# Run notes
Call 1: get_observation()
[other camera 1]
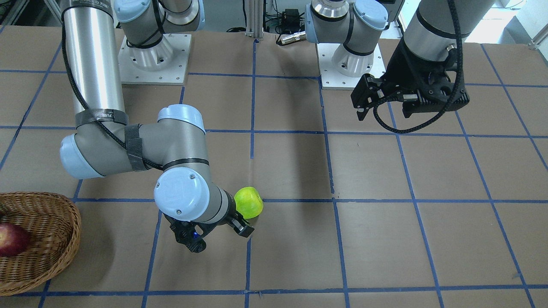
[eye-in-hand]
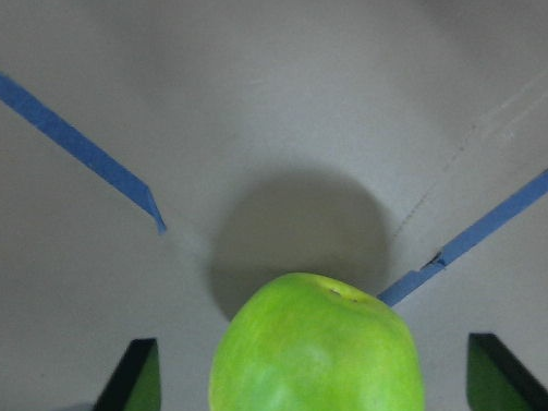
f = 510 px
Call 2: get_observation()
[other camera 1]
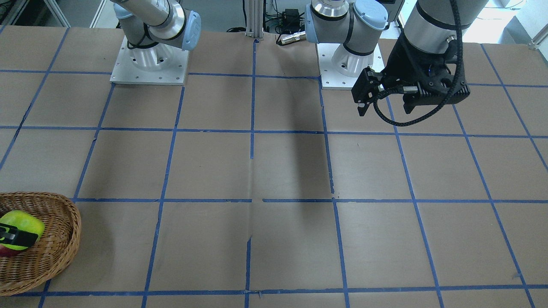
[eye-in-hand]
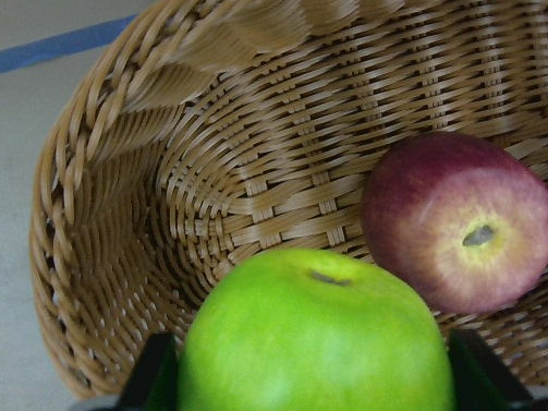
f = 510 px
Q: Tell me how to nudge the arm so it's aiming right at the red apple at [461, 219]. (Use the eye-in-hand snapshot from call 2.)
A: Jog 59 mm right and 34 mm up.
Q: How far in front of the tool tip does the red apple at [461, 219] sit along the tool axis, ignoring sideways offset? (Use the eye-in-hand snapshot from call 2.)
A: 34 mm ahead.
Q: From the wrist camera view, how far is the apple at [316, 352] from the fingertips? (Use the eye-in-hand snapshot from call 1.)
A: Around 11 mm, I'd say.
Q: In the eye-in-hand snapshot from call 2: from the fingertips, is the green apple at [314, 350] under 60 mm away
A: Yes.
